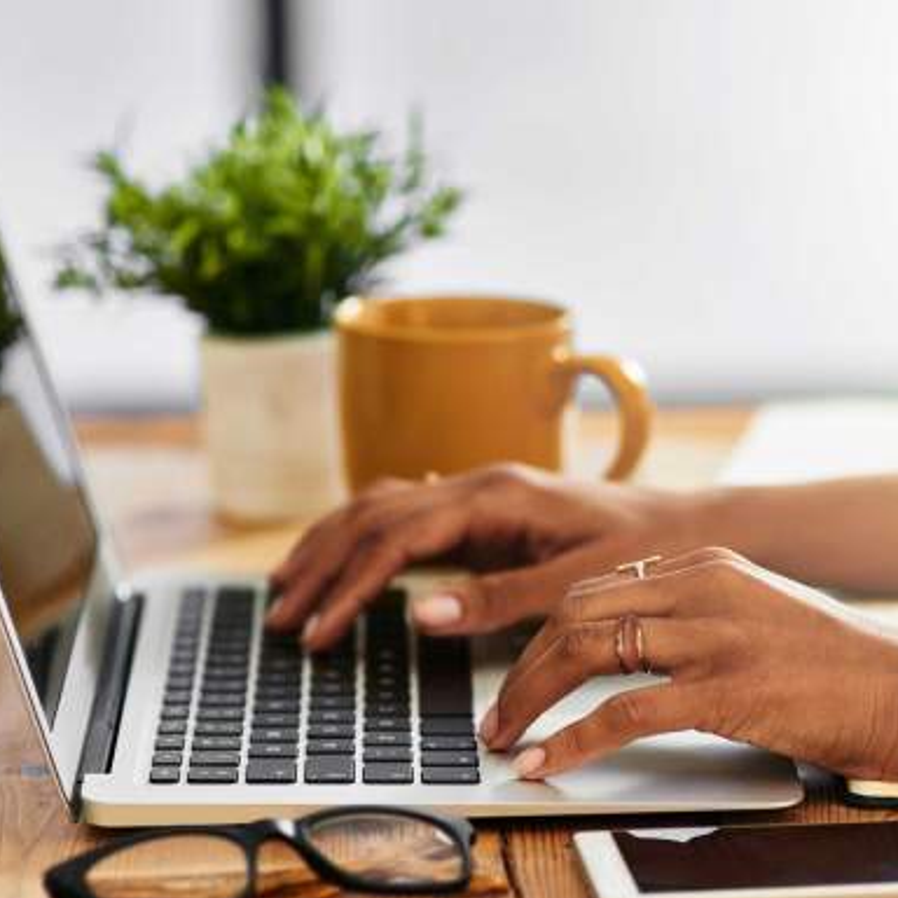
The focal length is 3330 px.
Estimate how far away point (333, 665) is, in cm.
112.2
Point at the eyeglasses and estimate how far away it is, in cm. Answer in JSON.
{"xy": [244, 878], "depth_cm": 94.2}
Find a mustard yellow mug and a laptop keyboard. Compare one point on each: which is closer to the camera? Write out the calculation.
Mustard yellow mug: at (468, 387), depth ~ 126.7 cm
Laptop keyboard: at (312, 702), depth ~ 107.9 cm
Depths: 107.9 < 126.7
Closer to the camera: laptop keyboard
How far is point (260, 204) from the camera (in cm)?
129.3
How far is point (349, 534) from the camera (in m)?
1.170
